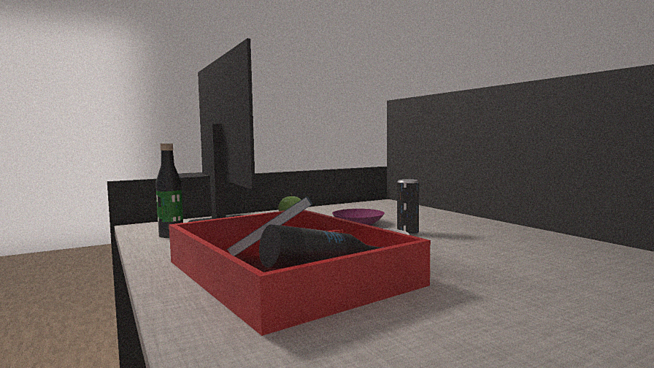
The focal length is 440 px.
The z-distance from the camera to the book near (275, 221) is 0.696 metres.
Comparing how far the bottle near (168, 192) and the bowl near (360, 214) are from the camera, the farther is the bowl.
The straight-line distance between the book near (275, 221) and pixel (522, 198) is 0.754 metres.
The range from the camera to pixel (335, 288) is 0.592 metres.
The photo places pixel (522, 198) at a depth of 1.151 metres.
